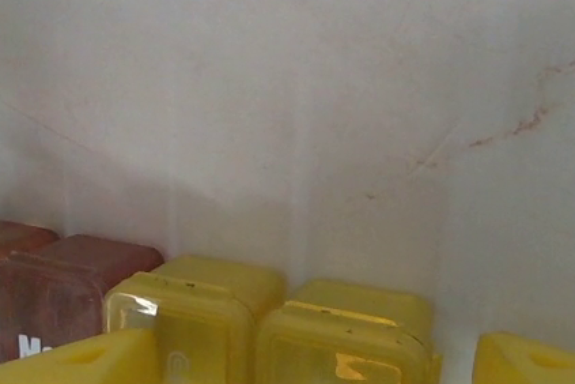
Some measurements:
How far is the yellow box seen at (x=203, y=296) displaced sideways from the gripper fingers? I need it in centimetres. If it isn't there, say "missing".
left: 1.9
